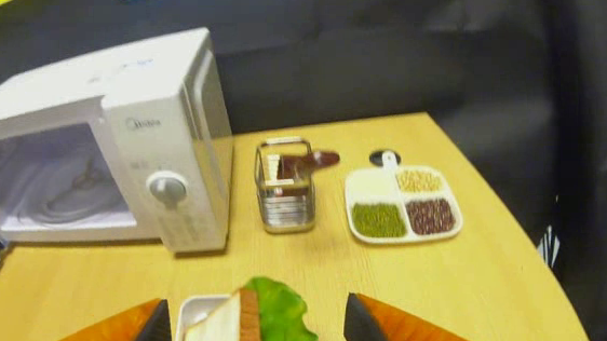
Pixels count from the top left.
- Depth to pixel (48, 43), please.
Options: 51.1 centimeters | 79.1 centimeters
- 51.1 centimeters
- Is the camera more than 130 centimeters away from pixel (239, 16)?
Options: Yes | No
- No
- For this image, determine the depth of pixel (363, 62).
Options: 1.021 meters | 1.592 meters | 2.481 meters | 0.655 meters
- 0.655 meters
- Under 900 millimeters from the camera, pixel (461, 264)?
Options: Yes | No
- Yes
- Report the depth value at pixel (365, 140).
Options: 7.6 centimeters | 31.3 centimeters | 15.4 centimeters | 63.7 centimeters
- 63.7 centimeters
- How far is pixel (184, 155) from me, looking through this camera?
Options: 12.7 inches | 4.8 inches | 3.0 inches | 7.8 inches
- 12.7 inches
